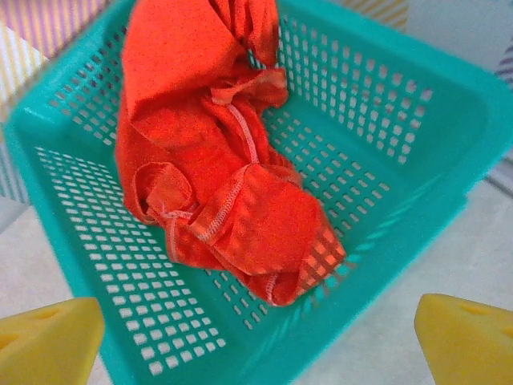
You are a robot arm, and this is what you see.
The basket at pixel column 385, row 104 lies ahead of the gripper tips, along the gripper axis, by 16.0 centimetres.
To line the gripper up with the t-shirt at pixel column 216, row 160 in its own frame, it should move 3.6 centimetres left and 3.1 centimetres down.
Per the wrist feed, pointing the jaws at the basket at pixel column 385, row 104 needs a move up.
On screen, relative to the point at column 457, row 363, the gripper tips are higher.
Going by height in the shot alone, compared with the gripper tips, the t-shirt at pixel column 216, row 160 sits higher.
